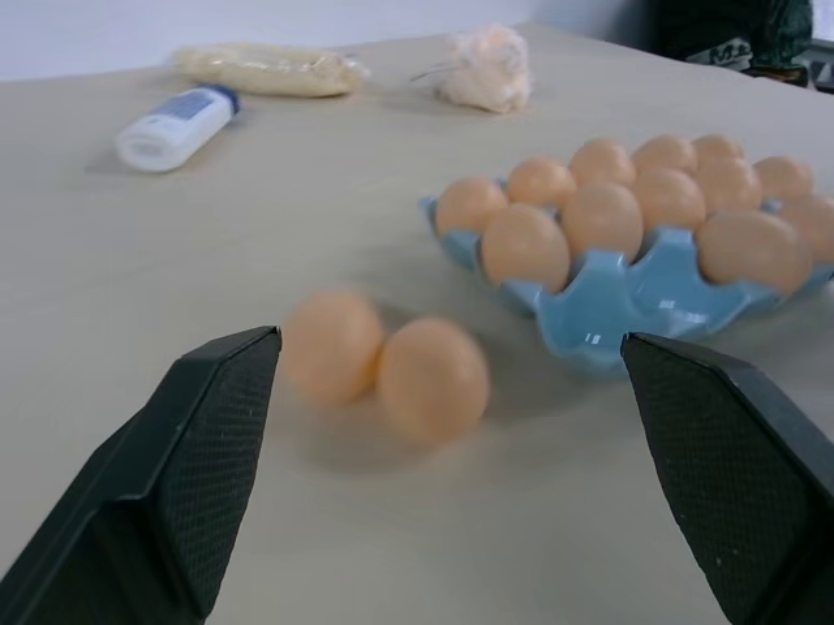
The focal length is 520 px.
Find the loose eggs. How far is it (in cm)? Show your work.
Position in the image: (434, 378)
Opposite edges: (432, 318), (432, 445)
Size in pixels = 445 - 318 = 127 px
True size ≈ 4.3 cm
Distance from the camera = focal length · true size / size in pixels = 520 · 4.3 / 127 = 17.6 cm
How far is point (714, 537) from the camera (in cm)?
7.2
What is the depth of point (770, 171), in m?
0.284
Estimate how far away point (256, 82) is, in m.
0.491
